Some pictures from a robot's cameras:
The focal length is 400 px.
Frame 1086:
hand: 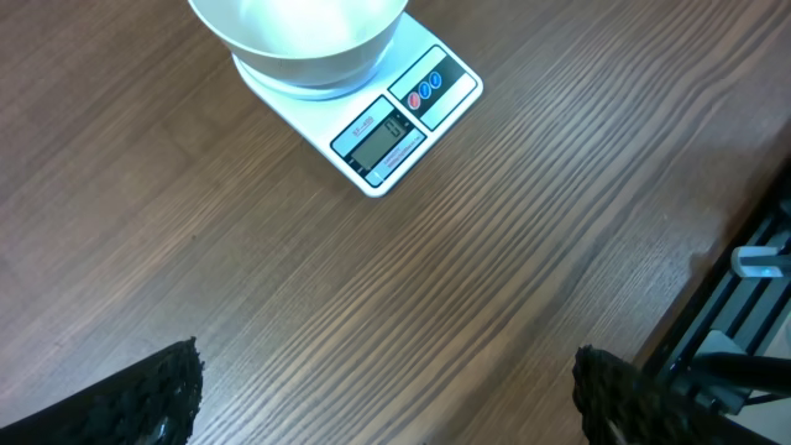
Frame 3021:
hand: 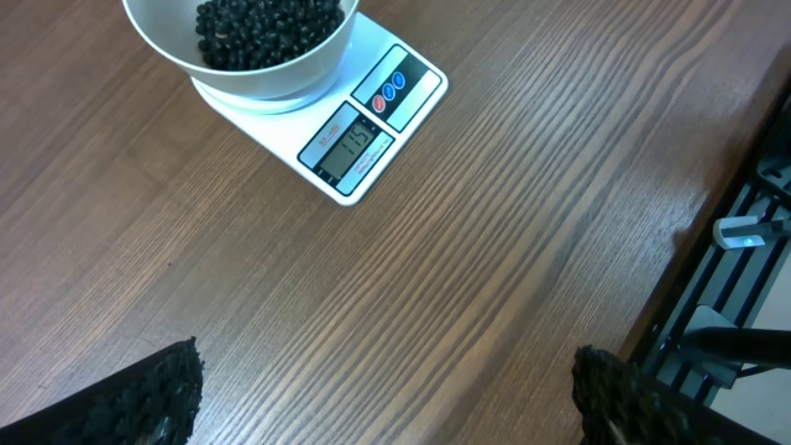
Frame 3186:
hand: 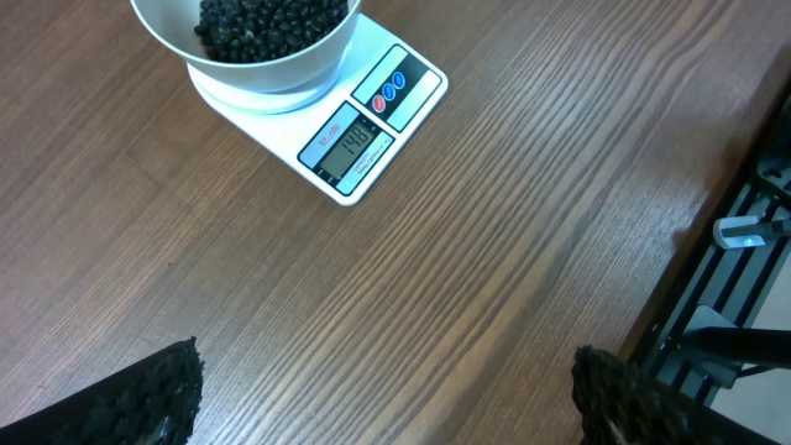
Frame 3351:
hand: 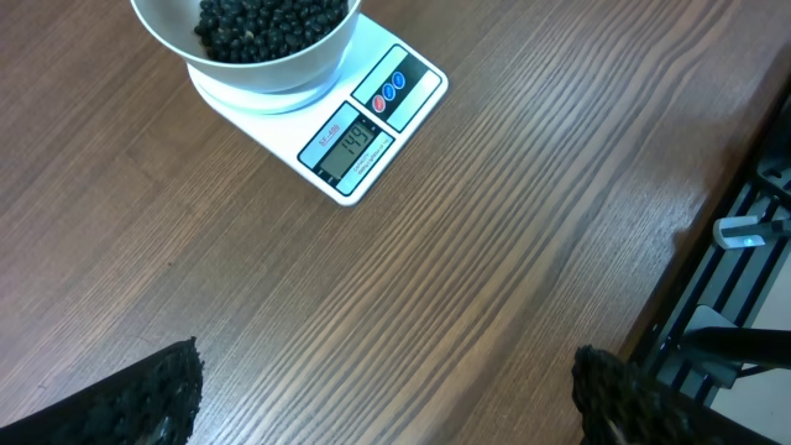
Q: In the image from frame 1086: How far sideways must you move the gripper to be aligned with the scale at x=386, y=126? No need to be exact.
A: Left by 1 cm
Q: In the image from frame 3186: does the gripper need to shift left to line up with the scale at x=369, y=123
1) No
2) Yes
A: 2)
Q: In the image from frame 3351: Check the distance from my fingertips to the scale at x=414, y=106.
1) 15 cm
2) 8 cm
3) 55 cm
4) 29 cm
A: 4)
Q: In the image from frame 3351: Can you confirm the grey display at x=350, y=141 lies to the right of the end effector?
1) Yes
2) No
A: 2)
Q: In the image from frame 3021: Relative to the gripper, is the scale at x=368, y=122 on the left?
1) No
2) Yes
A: 2)
